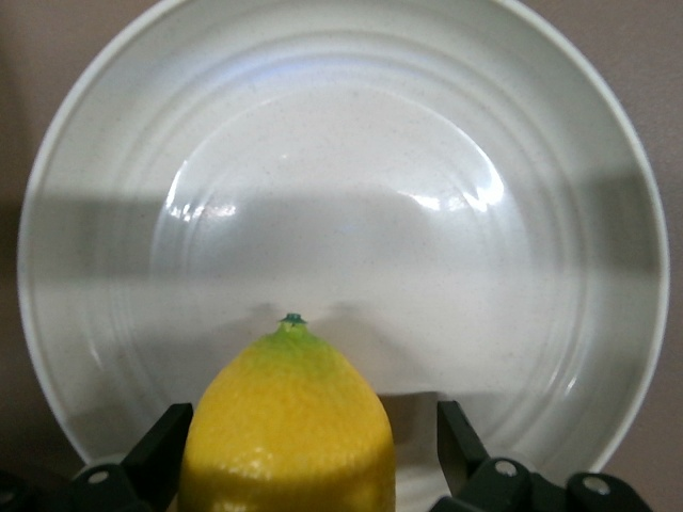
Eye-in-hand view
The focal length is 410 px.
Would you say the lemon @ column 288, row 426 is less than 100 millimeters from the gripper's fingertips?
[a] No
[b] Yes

b

